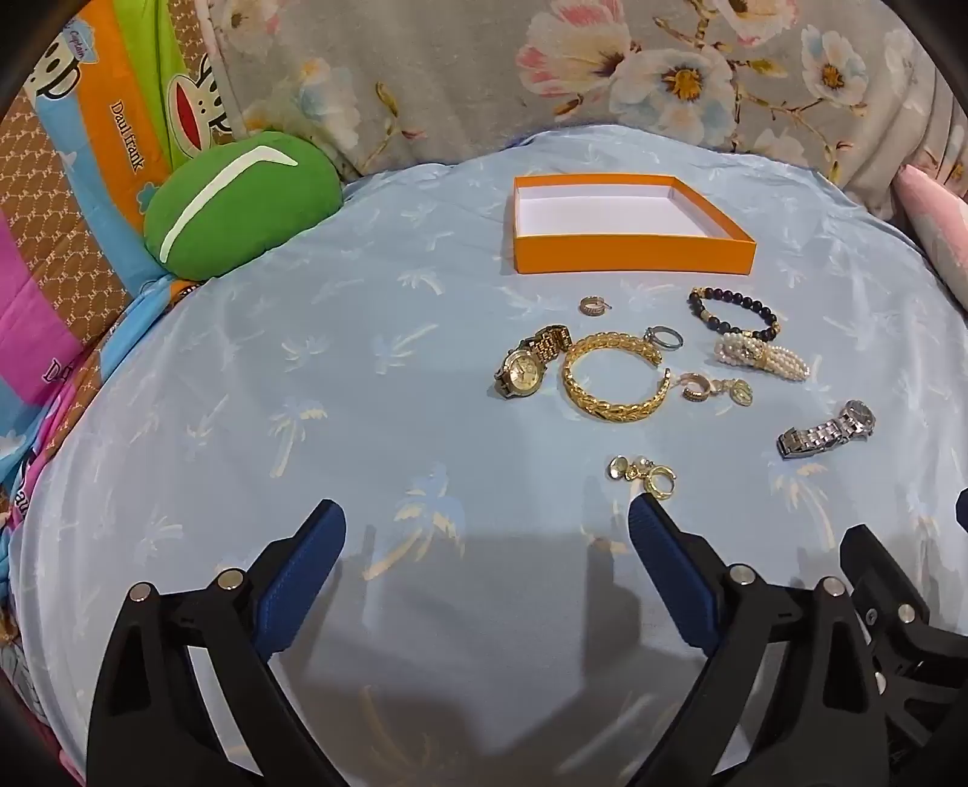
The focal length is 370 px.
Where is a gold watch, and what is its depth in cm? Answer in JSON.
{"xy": [519, 375], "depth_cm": 18.4}
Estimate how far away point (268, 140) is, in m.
0.47
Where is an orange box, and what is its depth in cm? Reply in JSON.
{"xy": [610, 220], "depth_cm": 34.4}
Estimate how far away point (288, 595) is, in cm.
7.2
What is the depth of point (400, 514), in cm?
14.8
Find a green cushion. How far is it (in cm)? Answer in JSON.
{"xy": [280, 184], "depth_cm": 46.3}
